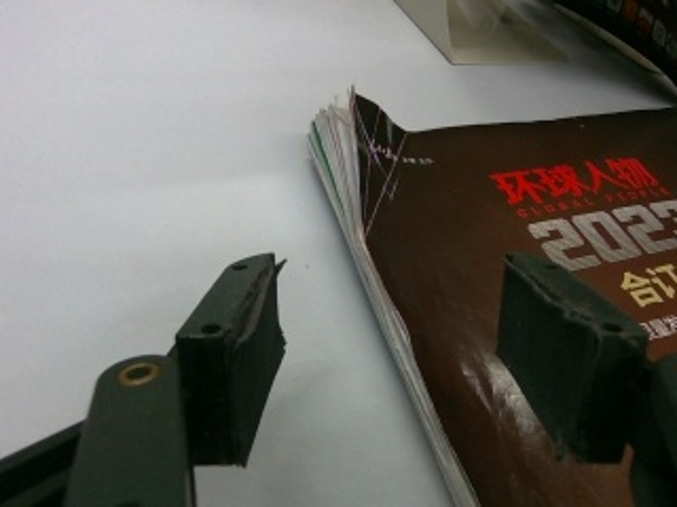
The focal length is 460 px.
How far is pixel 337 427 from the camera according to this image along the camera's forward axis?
115 millimetres

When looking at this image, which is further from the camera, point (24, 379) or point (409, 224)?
point (409, 224)

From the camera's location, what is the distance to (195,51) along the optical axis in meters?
0.23

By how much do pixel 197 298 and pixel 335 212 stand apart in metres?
0.06

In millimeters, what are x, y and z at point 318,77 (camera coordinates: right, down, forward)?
(-10, -88, 228)

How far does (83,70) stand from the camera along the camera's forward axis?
20.7 cm

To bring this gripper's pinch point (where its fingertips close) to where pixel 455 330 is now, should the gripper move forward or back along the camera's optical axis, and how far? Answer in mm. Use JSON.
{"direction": "forward", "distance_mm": 19}

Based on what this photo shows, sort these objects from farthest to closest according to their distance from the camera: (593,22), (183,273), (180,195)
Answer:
(593,22) > (180,195) > (183,273)

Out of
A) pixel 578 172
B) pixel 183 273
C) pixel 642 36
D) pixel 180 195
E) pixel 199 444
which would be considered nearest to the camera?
pixel 199 444

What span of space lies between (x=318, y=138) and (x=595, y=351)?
4.80 inches

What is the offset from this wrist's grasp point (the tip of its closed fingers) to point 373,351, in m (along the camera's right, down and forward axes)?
(-0.004, 0.020, 0.017)

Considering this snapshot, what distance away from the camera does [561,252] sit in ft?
0.52

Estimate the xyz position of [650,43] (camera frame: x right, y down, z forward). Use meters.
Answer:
(0.180, -0.122, 0.257)

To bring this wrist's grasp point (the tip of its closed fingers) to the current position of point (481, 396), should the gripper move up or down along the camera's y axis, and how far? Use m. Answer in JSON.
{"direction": "down", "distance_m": 0.030}

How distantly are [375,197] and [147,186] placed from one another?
0.08 m

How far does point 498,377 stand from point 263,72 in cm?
17.7

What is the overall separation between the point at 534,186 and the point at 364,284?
90 millimetres

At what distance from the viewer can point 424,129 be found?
0.21m

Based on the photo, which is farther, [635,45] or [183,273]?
[635,45]

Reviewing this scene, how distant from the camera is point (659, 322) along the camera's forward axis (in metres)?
0.14

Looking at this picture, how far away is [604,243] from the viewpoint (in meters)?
0.16

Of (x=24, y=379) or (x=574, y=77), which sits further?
(x=574, y=77)

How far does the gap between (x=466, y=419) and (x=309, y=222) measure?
82mm

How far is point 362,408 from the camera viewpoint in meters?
0.12

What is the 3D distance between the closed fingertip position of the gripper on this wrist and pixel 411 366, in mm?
26

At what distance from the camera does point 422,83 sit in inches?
9.30

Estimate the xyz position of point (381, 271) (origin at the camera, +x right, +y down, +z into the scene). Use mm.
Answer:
(14, 6, 143)
